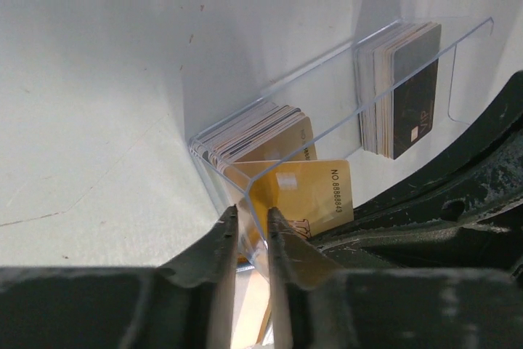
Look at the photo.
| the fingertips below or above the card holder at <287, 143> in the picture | below |
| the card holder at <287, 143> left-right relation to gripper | right |
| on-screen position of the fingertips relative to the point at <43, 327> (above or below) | above |
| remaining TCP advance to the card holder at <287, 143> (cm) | 3 |
